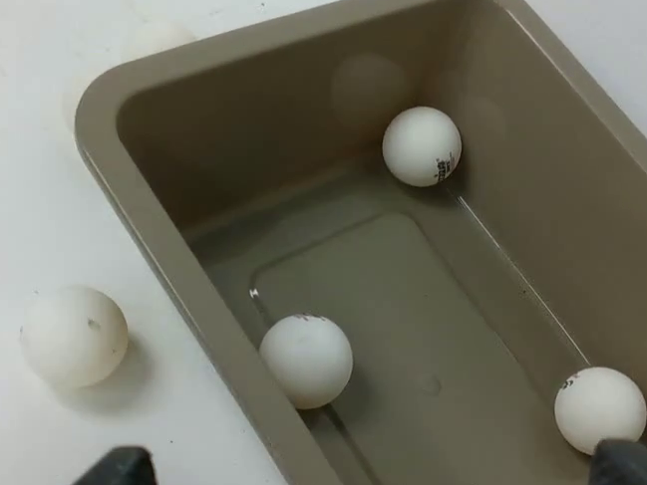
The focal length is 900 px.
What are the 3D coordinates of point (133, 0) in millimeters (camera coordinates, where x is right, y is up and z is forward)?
(-103, 131, 498)

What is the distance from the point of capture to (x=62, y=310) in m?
0.356

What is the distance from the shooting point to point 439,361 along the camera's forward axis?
0.427 m

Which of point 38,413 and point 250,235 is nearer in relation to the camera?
point 38,413

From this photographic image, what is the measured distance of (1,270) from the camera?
39.3cm

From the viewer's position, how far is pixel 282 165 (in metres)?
0.436

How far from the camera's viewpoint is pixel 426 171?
44.8cm

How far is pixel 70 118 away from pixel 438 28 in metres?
0.182

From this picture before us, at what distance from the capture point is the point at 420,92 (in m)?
0.459

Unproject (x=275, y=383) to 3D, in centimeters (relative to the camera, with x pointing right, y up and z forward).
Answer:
(-1.6, -4.7, 29.7)

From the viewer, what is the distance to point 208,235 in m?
0.428

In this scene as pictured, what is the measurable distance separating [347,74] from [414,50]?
0.040m

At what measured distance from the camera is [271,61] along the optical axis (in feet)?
1.237

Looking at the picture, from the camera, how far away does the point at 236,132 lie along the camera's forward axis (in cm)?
39.7

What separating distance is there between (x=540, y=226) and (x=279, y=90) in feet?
0.488

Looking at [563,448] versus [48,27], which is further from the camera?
[48,27]

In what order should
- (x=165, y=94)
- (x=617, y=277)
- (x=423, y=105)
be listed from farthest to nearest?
1. (x=423, y=105)
2. (x=617, y=277)
3. (x=165, y=94)

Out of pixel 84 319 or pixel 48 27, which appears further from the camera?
pixel 48 27

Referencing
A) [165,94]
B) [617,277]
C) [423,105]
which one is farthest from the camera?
[423,105]

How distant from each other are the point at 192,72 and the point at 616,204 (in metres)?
0.196

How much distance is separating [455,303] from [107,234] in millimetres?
171

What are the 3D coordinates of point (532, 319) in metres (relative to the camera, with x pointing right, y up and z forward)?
(0.106, -0.039, 0.455)

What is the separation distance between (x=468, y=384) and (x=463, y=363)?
0.43 inches
